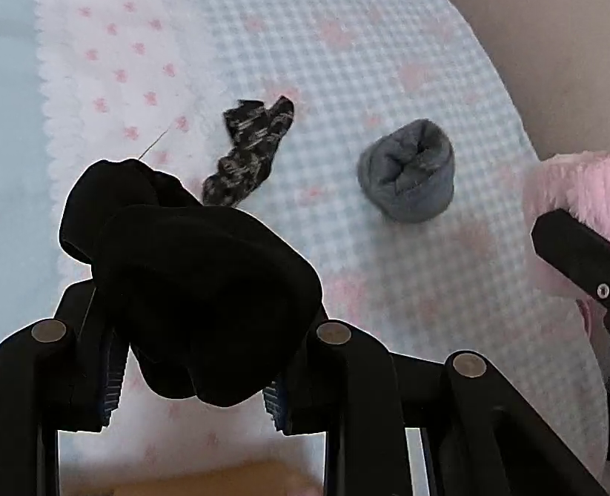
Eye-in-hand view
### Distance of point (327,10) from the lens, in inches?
18.6 in

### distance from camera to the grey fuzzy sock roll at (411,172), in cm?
37.8 cm

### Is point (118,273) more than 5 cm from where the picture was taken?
yep

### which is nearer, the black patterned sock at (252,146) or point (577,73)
the black patterned sock at (252,146)

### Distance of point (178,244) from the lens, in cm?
8.0 cm

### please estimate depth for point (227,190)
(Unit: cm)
35.3 cm

